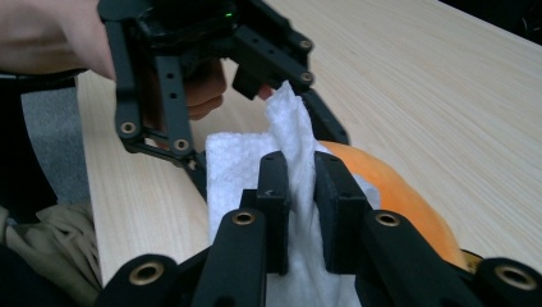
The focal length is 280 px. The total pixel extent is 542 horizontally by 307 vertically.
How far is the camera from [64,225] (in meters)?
0.313

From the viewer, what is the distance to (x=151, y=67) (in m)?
0.140

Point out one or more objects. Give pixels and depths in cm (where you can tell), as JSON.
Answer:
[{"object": "crumpled white wipe", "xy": [233, 166], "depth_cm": 10.2}, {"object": "ball", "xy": [403, 197]}]

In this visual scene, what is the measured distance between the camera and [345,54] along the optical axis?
0.379m

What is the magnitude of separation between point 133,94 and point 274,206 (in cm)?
9.0

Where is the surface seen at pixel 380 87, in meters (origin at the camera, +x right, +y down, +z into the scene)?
(0.131, -0.078, 0.331)

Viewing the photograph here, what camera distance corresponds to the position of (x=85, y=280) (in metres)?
0.262

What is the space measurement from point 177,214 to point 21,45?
162 mm

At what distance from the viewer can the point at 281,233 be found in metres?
0.071

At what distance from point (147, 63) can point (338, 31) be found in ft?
1.161

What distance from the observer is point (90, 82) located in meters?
0.331

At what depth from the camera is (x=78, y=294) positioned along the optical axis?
0.250 m

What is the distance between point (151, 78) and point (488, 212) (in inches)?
10.51

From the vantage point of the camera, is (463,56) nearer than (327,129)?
No

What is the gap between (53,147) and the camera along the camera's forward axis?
1093 millimetres

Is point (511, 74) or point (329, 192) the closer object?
point (329, 192)

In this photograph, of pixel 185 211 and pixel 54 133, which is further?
pixel 54 133

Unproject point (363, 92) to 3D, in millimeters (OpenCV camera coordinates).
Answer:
(109, -71, 324)
